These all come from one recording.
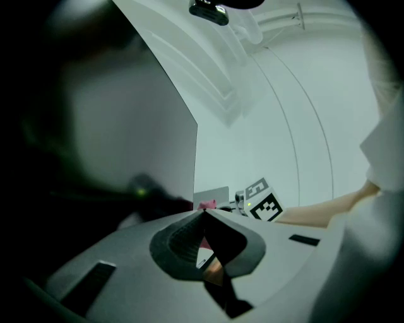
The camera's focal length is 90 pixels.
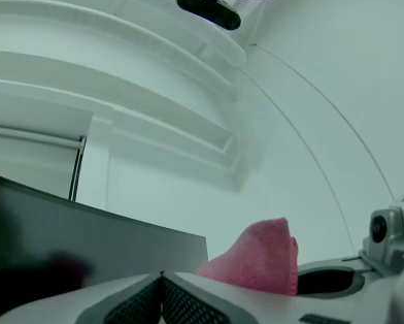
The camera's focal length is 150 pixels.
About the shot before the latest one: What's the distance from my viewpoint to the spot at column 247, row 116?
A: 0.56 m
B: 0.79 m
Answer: B: 0.79 m
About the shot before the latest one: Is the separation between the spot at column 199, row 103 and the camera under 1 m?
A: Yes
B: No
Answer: A: Yes
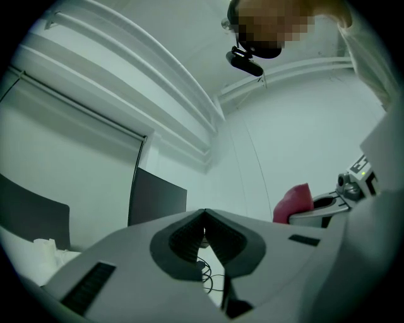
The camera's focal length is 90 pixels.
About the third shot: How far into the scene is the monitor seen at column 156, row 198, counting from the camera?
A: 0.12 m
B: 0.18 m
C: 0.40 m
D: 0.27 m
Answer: C: 0.40 m
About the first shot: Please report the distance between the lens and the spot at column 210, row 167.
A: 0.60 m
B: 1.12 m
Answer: A: 0.60 m
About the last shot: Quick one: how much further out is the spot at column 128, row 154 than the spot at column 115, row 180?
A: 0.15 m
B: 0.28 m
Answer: A: 0.15 m
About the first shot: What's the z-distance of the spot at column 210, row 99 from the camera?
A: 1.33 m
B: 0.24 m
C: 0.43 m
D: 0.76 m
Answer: D: 0.76 m
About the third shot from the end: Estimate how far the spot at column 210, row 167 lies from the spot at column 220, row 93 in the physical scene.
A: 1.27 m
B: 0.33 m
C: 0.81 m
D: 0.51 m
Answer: C: 0.81 m
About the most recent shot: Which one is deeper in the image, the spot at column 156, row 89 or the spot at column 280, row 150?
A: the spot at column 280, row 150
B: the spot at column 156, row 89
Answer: A: the spot at column 280, row 150
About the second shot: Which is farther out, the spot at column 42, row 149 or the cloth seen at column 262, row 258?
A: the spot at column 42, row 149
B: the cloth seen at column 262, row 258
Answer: A: the spot at column 42, row 149
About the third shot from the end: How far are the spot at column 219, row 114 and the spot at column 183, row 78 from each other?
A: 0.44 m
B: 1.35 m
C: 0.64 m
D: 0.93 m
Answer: A: 0.44 m
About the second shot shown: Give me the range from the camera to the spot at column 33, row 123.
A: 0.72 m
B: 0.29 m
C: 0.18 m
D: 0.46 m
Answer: D: 0.46 m
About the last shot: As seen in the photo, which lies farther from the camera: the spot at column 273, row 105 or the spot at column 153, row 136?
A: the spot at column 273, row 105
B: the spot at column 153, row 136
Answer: A: the spot at column 273, row 105
